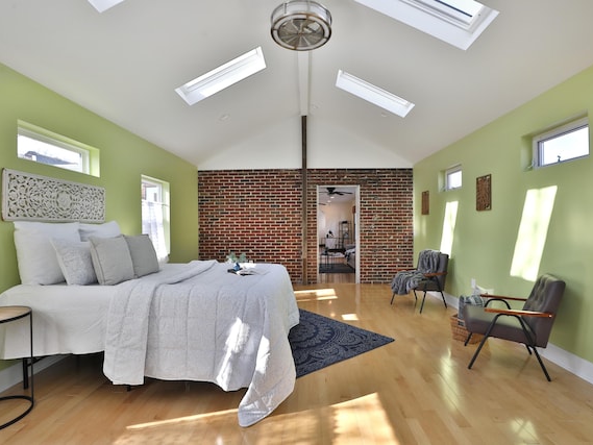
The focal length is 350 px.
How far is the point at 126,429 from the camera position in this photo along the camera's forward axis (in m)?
2.08

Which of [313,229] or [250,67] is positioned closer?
[250,67]

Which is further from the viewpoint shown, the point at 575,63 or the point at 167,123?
the point at 167,123

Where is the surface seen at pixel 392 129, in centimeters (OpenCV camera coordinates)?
(155, -150, 564)

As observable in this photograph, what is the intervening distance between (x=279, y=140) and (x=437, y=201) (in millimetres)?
3132

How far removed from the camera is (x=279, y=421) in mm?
2163

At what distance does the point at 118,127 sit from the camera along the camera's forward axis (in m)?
4.09

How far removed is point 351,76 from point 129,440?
451cm

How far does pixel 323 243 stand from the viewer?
14.5 m

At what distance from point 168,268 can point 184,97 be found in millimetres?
2034

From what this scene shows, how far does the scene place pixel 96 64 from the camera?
9.73 feet

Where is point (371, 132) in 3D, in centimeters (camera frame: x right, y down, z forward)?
(134, -160, 621)

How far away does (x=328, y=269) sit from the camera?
30.2 feet

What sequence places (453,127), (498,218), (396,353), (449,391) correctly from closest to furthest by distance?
(449,391) → (396,353) → (498,218) → (453,127)

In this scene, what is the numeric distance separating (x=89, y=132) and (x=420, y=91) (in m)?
3.63

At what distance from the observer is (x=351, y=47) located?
362 cm

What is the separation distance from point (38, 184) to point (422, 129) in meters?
4.67

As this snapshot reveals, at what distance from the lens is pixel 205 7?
284 cm

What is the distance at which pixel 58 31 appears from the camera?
99.0 inches

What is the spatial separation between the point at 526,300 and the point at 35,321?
13.1ft

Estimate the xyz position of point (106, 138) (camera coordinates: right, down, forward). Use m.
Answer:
(-2.10, -0.93, 3.87)

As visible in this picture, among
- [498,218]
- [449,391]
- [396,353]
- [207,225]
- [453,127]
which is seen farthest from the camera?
[207,225]

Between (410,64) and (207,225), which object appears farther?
(207,225)
